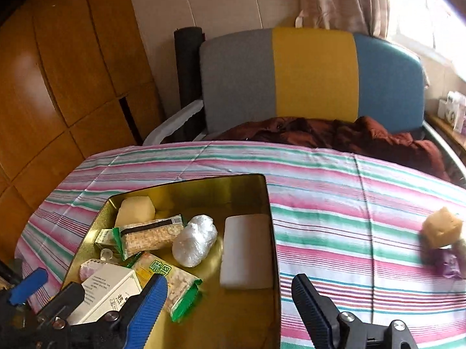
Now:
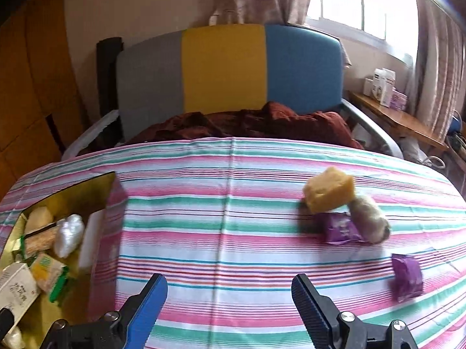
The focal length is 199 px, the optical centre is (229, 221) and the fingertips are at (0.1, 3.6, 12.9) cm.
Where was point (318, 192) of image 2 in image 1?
[439, 230]
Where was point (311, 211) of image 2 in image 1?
[432, 246]
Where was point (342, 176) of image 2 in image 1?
[455, 217]
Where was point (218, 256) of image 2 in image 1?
[373, 281]
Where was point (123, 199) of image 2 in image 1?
[267, 207]
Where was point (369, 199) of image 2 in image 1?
out of view
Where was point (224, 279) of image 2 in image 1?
[378, 302]
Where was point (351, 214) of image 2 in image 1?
[454, 251]
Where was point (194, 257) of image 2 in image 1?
[354, 281]
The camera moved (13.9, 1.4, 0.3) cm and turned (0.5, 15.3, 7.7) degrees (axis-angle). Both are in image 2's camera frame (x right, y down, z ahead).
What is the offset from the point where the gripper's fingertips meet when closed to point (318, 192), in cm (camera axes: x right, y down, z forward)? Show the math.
In image 1: (439, 230)
Lens distortion: too large to triangulate
Depth by eye ≈ 23.9 cm
Right of the camera ≈ 11.7 cm
Down from the camera ≈ -3.8 cm
Offset = (right, down, depth) - fingertips = (11.7, -3.8, 23.9) - (0.1, 3.6, 12.9) = (11.6, -7.4, 11.0) cm
Between the fingers? no
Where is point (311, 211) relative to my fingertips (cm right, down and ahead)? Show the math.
In image 1: (432, 246)
Lens distortion: too large to triangulate
Depth by eye ≈ 24.2 cm
Right of the camera ≈ 10.7 cm
Down from the camera ≈ -1.2 cm
Offset = (right, down, depth) - fingertips = (10.7, -1.2, 24.2) - (0.1, 3.6, 12.9) = (10.6, -4.8, 11.3) cm
Between the fingers? no
